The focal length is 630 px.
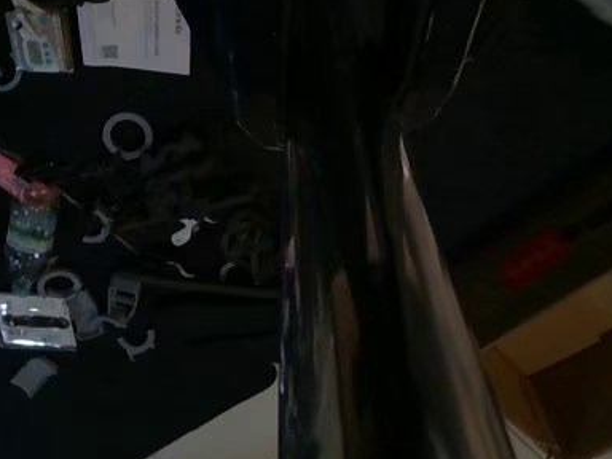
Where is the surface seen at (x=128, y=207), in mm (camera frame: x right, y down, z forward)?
(-235, -30, 852)

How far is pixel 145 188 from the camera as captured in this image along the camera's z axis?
809 mm

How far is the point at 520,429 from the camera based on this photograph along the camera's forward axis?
3.000 ft

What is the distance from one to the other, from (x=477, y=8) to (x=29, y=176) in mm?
843

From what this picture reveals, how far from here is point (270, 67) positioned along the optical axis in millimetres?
85

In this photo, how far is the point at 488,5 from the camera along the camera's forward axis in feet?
0.257

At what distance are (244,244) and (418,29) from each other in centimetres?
79.4

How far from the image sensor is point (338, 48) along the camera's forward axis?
0.263ft

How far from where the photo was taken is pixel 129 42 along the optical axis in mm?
747

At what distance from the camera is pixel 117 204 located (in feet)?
2.802

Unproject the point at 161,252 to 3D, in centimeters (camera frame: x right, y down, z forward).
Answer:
(-20.3, 3.0, 90.8)

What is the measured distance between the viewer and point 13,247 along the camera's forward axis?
2.810ft

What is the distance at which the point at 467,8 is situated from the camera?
7.6 centimetres

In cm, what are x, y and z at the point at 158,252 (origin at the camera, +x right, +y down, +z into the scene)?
(-20.7, 3.0, 90.8)
